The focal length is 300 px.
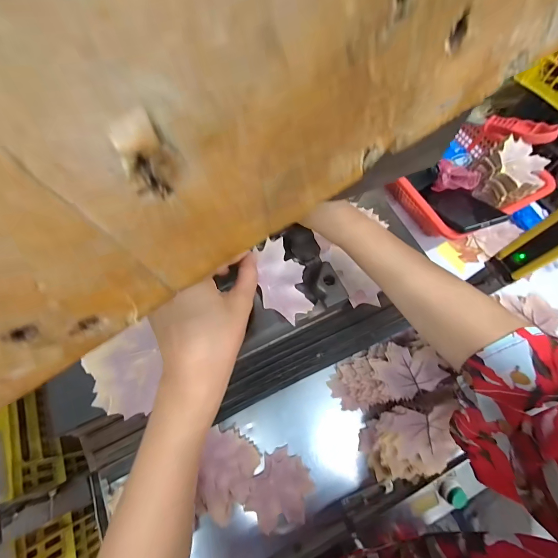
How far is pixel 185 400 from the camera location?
21.4 cm

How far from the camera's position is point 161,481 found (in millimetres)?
210

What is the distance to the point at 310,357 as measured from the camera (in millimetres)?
405

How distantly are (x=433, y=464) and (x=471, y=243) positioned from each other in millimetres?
351

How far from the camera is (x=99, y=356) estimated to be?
33.5 cm

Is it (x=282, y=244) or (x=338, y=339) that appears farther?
(x=338, y=339)

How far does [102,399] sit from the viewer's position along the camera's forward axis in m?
0.317

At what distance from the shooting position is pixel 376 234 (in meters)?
0.272

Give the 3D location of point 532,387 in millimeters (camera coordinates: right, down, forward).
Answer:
(195, 83, 233)

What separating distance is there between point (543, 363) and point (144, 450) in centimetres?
30.8

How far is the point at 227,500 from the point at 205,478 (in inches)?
1.54

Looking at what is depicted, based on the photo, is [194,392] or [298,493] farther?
[298,493]

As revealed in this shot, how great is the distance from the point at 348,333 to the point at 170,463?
268 mm

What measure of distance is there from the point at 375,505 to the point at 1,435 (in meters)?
0.460

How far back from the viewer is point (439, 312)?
0.264 meters

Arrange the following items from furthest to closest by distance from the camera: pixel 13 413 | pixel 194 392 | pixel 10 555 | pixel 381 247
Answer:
pixel 13 413 > pixel 10 555 > pixel 381 247 > pixel 194 392

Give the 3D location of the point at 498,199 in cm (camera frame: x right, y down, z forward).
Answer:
(34.0, -12.4, 46.9)

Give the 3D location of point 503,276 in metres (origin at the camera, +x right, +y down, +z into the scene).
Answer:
(0.216, -0.002, 0.292)

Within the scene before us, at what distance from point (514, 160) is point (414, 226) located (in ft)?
0.536

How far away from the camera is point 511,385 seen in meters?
0.244

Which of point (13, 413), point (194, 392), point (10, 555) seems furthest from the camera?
point (13, 413)

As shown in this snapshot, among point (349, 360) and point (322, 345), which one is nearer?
point (322, 345)

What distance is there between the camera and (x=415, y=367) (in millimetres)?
396
